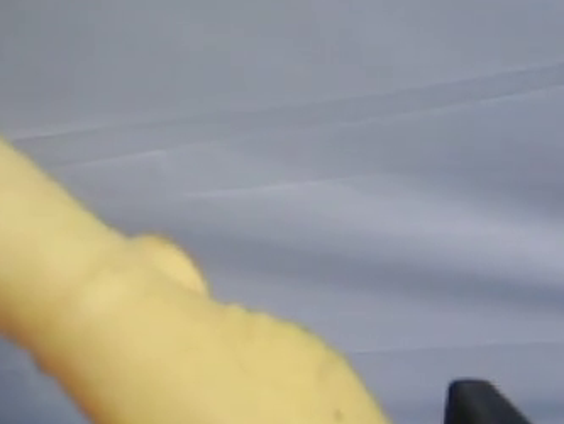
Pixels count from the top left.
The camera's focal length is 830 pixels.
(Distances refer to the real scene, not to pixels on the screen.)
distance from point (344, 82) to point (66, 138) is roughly 198 millimeters
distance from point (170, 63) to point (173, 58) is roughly 5 millimeters
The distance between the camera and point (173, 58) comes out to 534 millimeters.
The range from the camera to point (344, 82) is 550 millimeters.
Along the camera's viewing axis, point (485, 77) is 545 millimeters out.
